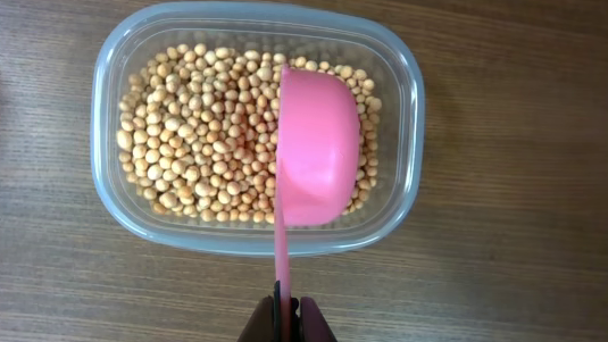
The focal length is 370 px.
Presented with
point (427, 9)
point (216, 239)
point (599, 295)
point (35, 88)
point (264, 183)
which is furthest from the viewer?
point (599, 295)

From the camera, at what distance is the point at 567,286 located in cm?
28.4

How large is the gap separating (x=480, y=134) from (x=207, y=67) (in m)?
0.20

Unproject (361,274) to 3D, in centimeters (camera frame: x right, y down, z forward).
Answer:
(4.1, 7.3, 26.1)

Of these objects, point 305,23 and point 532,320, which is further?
point 532,320

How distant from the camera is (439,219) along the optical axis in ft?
0.88

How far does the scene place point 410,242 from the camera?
0.27 m

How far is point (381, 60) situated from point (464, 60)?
0.10m

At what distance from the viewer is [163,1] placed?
23.7 cm

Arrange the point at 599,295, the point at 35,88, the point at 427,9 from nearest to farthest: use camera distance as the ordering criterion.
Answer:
1. the point at 35,88
2. the point at 427,9
3. the point at 599,295

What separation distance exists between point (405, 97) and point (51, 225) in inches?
9.15

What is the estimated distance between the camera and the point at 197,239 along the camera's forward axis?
0.18m

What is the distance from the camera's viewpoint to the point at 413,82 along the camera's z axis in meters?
0.19

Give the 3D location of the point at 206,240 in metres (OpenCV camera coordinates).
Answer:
(-0.048, 0.034, 0.177)

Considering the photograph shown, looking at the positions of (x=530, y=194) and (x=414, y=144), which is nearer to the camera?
(x=414, y=144)

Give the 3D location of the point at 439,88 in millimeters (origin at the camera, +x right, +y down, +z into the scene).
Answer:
(95, -58, 265)

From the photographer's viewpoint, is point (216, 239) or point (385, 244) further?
point (385, 244)

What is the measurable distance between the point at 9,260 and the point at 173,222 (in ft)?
0.46

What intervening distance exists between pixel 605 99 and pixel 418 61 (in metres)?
0.15

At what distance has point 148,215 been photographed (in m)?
0.17

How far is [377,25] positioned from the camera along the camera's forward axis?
0.18m

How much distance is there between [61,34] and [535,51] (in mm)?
326

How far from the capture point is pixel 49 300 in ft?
0.76
